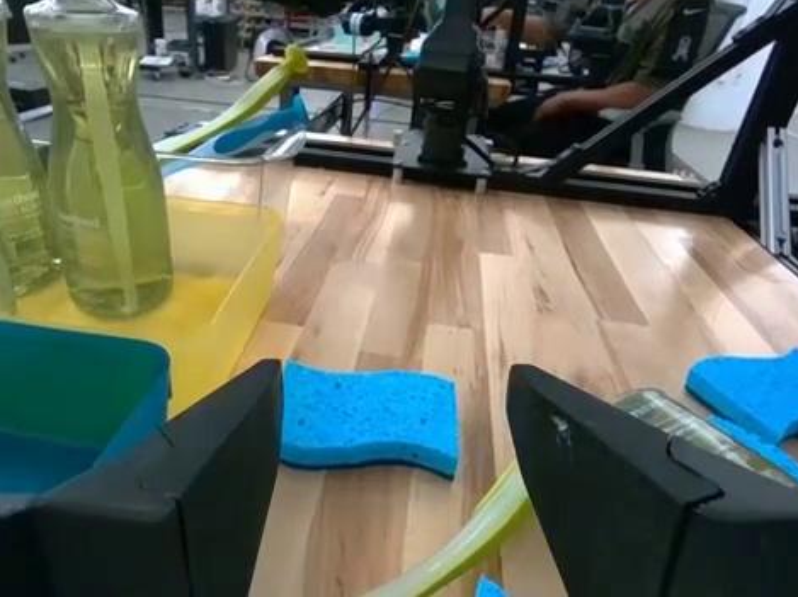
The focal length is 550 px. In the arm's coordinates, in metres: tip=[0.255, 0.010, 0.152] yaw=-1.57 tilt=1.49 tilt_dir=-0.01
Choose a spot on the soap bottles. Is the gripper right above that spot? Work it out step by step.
Soap bottles: at (99, 147)
Where the gripper would land: below the image
Gap right in the image ≈ -0.182 m
Gap up in the image ≈ 0.282 m
Image right, in the arm's axes = (cos(yaw), sin(yaw)) = (cos(-1.57), sin(-1.57)) = (0.001, -1.000)
Image up, in the arm's axes = (-sin(yaw), cos(yaw)) = (1.000, 0.001)
Move = gap right × image right + gap up × image up = -0.182 × (0.001, -1.000) + 0.282 × (1.000, 0.001) = (0.282, 0.182) m
Goal = tip + move = (0.255, 0.010) + (0.282, 0.182) = (0.537, 0.192) m
Length of the move = √(0.282² + 0.182²) = 0.336 m
Lined up (within 0.02 m)? 0.336 ≥ 0.02, so no
